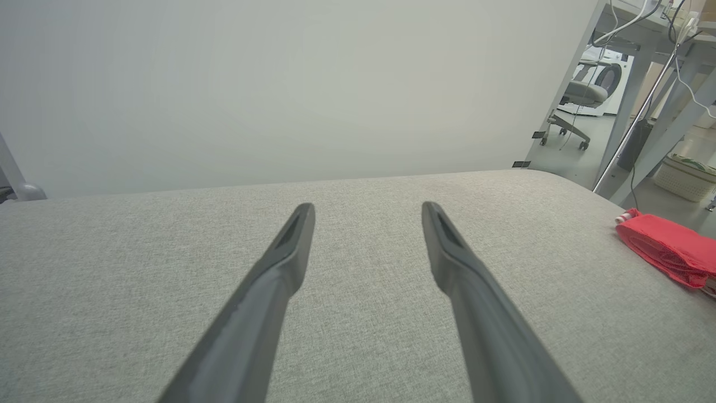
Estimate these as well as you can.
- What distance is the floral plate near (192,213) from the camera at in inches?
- I can't find the floral plate in this picture.
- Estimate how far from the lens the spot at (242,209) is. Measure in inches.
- Roughly 12.6 inches
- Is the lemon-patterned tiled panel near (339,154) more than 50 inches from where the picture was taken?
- I can't answer that: there isn't a lemon-patterned tiled panel in the photo.
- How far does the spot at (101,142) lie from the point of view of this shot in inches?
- Roughly 19.6 inches
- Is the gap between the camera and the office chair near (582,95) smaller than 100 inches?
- Yes
